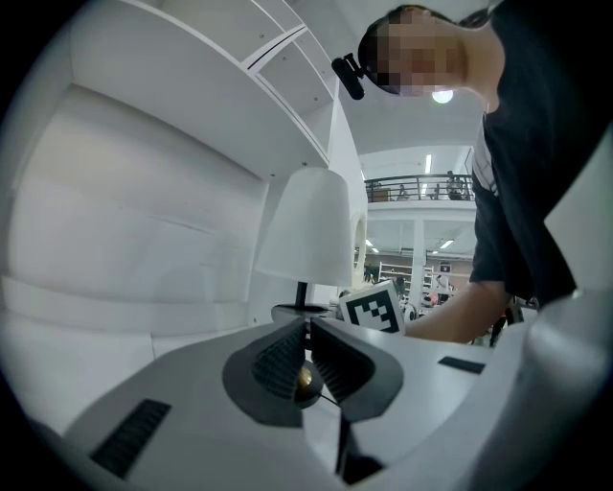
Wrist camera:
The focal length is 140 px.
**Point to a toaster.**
I can't see the toaster here.

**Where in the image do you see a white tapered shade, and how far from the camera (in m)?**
x=304, y=224, 0.180 meters

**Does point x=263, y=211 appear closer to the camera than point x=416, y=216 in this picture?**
yes

